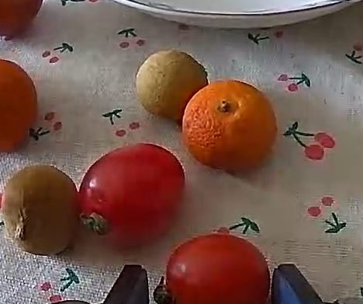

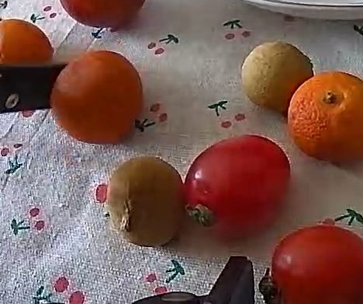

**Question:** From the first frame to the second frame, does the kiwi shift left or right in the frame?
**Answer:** right

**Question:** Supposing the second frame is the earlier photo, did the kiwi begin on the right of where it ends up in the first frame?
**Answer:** yes

